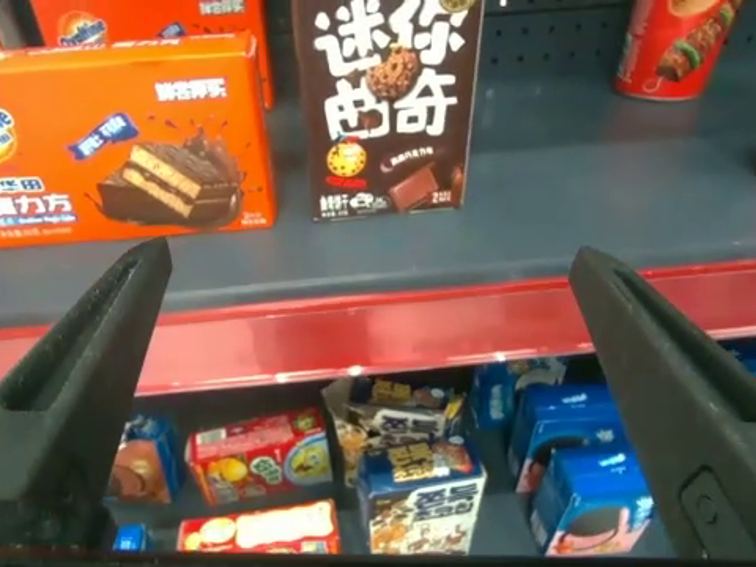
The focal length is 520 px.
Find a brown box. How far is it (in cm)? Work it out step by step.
Location: (388, 103)
Edges: (304, 110), (473, 110)
Apparent span = 473 - 304 = 169 px
Physical span: about 8.9 cm
Depth = focal length * physical span / apparent span = 520 * 8.9 / 169 = 27.4 cm
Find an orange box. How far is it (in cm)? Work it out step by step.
Location: (84, 134)
Edges: (73, 50), (87, 240)
Apparent span = sqrt((87 - 73)^2 + (240 - 50)^2) = 191 px
Physical span: about 10.1 cm
Depth = focal length * physical span / apparent span = 520 * 10.1 / 191 = 27.5 cm
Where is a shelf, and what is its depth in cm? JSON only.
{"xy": [536, 180], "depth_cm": 33.3}
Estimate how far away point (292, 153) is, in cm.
37.7
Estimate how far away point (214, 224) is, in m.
0.299
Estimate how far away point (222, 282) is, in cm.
26.5
